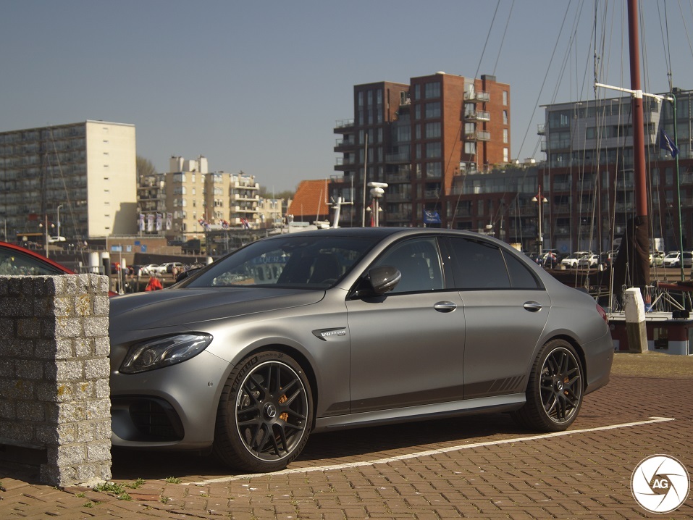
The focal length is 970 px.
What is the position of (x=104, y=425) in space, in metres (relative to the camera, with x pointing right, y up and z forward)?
(-1.33, -0.91, 5.43)

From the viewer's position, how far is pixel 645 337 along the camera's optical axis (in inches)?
741

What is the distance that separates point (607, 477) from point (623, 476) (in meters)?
0.12

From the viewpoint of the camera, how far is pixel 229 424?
580 cm

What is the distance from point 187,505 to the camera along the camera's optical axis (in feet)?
16.7

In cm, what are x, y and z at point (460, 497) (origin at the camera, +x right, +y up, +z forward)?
(65, -136, 553)

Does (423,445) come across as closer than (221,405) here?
No

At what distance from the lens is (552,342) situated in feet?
26.1

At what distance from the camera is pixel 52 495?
16.8 feet

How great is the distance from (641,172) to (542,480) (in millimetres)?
25234

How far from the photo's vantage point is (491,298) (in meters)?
7.62

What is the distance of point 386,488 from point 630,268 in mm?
23738

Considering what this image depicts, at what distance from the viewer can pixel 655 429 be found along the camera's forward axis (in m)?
8.06

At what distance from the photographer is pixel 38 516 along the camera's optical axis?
4769 millimetres

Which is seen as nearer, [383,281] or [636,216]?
[383,281]

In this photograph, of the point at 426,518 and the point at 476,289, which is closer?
the point at 426,518

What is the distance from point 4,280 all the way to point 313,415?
6.80 ft

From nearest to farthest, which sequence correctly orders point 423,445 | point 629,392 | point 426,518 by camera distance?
1. point 426,518
2. point 423,445
3. point 629,392

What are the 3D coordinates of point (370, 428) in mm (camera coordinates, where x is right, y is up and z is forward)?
(203, -1423, 8211)

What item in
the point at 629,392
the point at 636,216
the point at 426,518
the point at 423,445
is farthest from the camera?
the point at 636,216

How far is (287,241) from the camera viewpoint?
747cm

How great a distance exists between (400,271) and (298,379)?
1.32 meters

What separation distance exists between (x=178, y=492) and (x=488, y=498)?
1.74 meters
